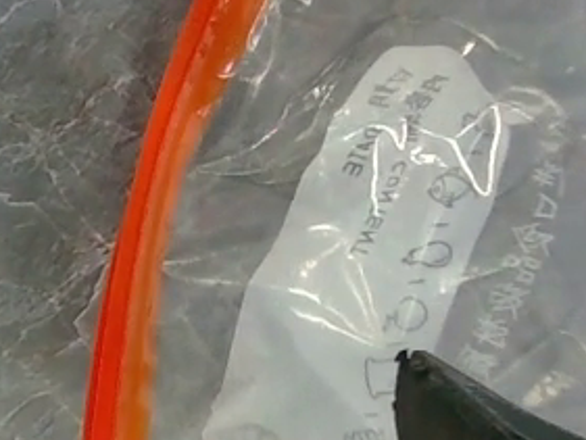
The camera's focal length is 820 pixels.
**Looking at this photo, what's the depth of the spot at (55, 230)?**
185 mm

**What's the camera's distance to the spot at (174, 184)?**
176 mm

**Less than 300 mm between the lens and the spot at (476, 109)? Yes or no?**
yes

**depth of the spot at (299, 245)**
201 mm

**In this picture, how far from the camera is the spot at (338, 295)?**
205 mm

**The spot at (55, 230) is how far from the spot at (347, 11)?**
85 mm

